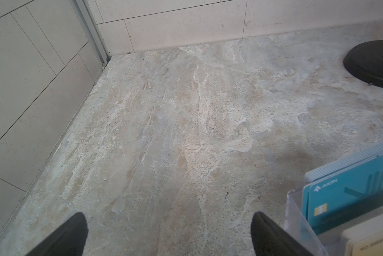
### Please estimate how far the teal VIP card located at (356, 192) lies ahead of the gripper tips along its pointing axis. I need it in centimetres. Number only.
2.9

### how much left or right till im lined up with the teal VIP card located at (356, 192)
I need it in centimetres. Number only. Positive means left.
-14.2

